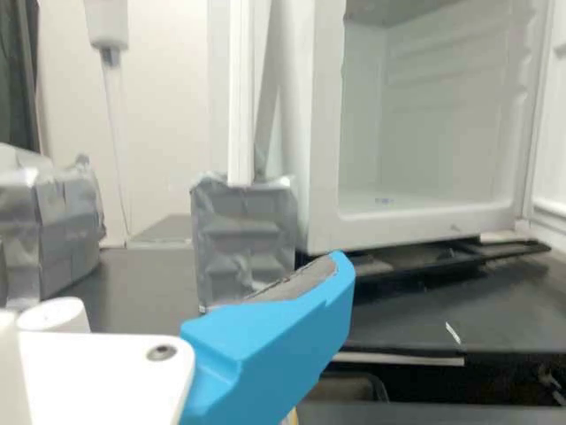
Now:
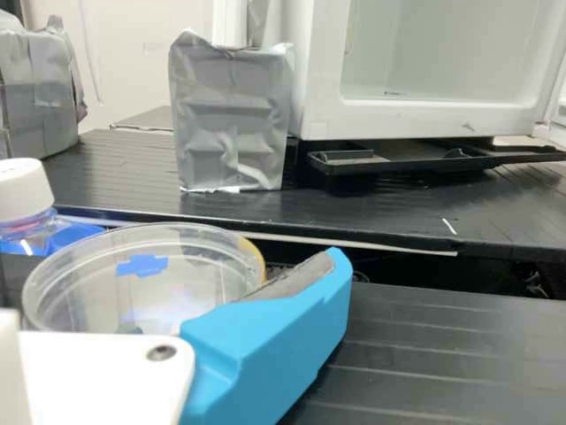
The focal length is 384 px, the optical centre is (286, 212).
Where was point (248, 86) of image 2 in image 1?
[258, 214]
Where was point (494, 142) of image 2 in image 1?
[481, 239]
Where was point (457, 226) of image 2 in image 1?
[460, 331]
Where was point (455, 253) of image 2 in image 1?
[462, 361]
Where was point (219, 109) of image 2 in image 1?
[234, 235]
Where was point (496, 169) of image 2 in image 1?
[487, 265]
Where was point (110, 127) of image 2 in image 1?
[125, 242]
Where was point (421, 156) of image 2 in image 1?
[417, 257]
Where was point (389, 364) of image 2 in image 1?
out of view
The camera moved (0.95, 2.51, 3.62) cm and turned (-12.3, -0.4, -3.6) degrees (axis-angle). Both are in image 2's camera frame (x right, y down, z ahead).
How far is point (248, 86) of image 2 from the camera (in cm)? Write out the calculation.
Same point in image 1: (258, 214)
Lens distortion: small
With the camera's turn undone = (258, 214) rotated by (12.3, 0.4, 3.6) degrees = (263, 129)
Disparity in y = 129 - 86 = 43 px
Pixels from centre = 129 - 212 = -83 px
Depth = (focal length * move down - pixels from centre * move ahead) / disparity = (384 * 2.51 - (-83) * 3.62) / 43 = (963.84 - (-300.46)) / 43 = 1264.3 / 43 = 29.4 cm
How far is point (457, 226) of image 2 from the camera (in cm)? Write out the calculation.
Same point in image 1: (460, 331)
Lens distortion: small
With the camera's turn undone = (460, 331) rotated by (12.3, 0.4, 3.6) degrees = (450, 255)
Disparity in y = 255 - 226 = 29 px
Pixels from centre = 255 - 212 = 43 px
Depth = (focal length * move down - pixels from centre * move ahead) / disparity = (384 * 2.51 - 43 * 3.62) / 29 = (963.84 - 155.66) / 29 = 808.18 / 29 = 27.9 cm
